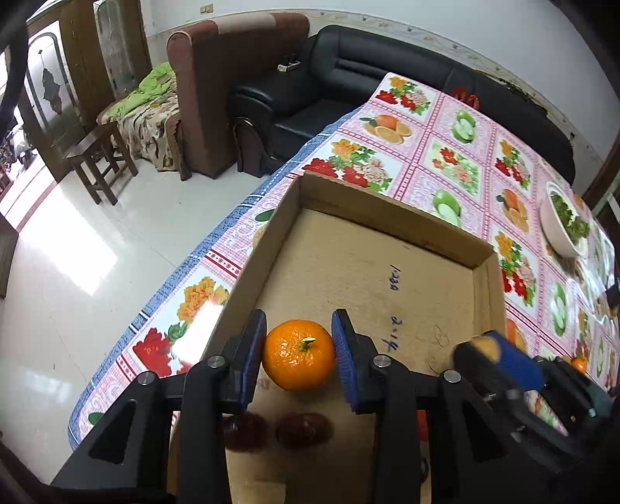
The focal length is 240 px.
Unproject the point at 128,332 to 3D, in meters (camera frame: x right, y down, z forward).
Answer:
(-0.145, 0.066, 0.158)

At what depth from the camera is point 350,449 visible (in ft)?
0.383

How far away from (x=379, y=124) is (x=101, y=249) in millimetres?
1546

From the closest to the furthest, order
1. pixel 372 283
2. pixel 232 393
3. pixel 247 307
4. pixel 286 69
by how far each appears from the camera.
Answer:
1. pixel 232 393
2. pixel 247 307
3. pixel 372 283
4. pixel 286 69

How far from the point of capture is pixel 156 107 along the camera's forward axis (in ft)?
3.946

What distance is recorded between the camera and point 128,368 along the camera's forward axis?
0.438 ft

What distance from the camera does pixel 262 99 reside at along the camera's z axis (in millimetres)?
947

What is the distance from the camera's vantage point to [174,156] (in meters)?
1.235

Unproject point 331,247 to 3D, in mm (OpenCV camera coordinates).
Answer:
(28, -5, 198)

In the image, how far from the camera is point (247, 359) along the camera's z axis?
82mm

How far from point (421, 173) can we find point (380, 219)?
0.130 meters

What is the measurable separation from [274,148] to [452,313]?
1.130m

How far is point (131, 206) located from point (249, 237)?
1516 millimetres

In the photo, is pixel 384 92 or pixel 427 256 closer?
pixel 427 256

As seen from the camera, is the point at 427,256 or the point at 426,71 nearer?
the point at 427,256

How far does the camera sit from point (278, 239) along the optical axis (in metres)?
0.186

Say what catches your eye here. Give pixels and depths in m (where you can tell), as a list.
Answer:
- wooden stool [90,140]
- shallow cardboard box [388,217]: 0.195 m
- armchair [217,97]: 0.957 m
- orange mandarin [298,359]: 0.096 m
- sofa [349,85]: 1.066 m

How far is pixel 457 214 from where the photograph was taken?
236 millimetres
